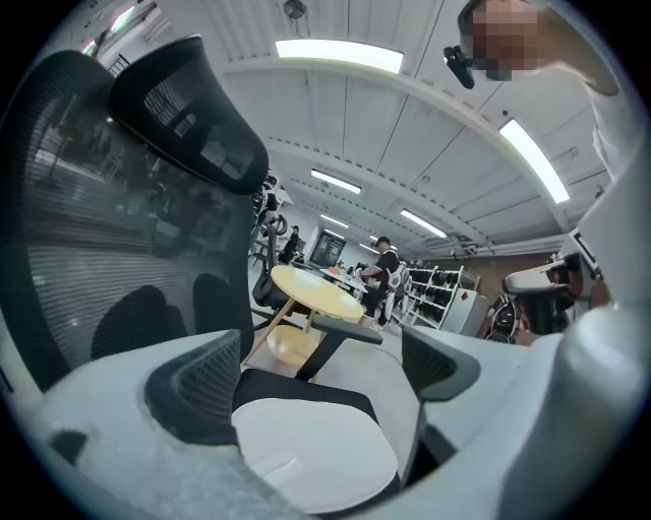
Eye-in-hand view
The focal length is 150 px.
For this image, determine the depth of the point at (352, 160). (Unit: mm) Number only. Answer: 2668
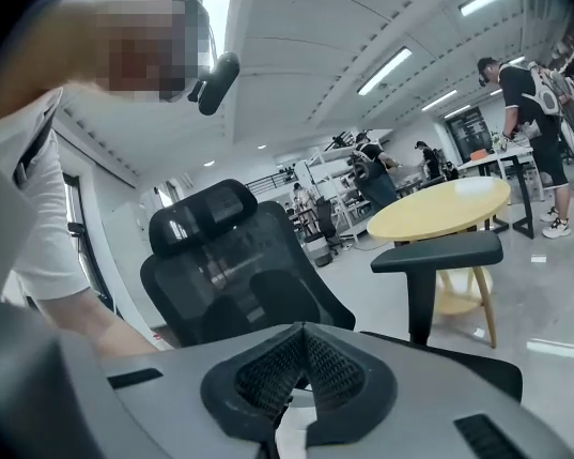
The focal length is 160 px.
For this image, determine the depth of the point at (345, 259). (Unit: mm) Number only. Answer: 2298
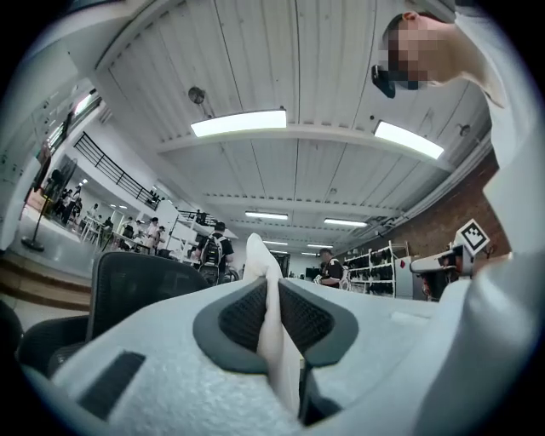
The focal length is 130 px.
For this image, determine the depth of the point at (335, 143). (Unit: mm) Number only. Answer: 1619
